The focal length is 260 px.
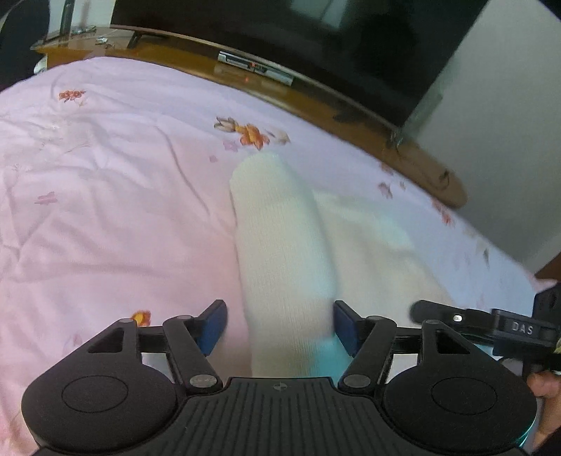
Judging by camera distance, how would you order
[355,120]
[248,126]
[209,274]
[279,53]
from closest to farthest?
[209,274] → [248,126] → [279,53] → [355,120]

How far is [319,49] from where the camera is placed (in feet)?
2.042

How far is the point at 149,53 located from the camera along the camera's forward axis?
599mm

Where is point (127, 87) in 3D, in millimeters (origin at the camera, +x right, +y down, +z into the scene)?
(-186, -190, 240)

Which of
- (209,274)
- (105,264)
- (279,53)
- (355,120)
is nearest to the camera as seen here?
(105,264)

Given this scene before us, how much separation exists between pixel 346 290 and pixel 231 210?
0.337ft

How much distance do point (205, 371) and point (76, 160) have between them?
0.187m

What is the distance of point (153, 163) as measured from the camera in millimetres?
182

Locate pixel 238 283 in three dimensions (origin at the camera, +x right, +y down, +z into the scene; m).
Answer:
(-0.025, 0.024, 0.156)

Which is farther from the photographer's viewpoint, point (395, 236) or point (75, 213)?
point (395, 236)

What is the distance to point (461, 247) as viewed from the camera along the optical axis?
343 millimetres

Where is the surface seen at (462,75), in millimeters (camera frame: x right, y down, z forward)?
(755, -692, 718)

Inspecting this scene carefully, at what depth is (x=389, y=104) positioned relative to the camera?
0.702 m

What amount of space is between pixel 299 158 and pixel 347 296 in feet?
0.561

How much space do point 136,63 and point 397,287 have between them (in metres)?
0.468

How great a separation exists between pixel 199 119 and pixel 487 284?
467 millimetres

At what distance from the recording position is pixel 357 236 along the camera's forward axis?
0.232 metres

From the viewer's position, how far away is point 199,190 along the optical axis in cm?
18.7

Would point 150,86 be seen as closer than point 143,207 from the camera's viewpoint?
No

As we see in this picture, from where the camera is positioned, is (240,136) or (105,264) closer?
(105,264)

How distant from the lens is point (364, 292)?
0.635ft

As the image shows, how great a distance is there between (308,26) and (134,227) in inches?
30.68

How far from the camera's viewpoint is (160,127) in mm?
215
